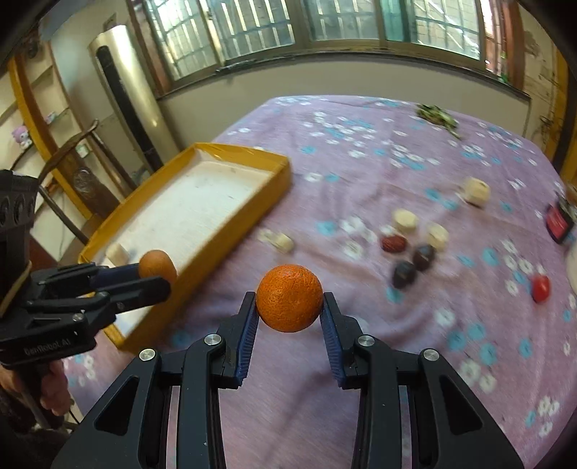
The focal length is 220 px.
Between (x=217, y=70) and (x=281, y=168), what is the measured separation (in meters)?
1.368

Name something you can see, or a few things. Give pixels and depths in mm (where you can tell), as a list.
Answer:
- pale cube (475, 191)
- red date (393, 242): 200 mm
- red tomato (541, 287)
- tray (192, 201): 327 mm

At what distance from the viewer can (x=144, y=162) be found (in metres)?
1.611

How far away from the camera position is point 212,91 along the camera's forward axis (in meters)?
1.290

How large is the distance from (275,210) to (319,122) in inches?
10.75

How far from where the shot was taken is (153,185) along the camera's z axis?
0.343 meters

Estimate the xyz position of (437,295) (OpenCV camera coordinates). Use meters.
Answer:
(0.140, 0.051, 0.166)

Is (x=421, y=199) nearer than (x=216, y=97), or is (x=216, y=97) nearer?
(x=421, y=199)

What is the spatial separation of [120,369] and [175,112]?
80.27 inches

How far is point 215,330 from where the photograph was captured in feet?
0.634

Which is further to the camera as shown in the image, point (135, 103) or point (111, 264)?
point (135, 103)

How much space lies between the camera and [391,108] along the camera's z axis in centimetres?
44.2

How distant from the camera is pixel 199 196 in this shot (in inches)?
13.05

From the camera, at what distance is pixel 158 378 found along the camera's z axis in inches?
2.27

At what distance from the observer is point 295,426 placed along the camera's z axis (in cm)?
12.7

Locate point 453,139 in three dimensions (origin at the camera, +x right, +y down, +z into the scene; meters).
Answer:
(0.343, -0.208, 0.323)

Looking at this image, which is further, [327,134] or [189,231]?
[327,134]

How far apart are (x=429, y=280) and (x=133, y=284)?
0.240 meters
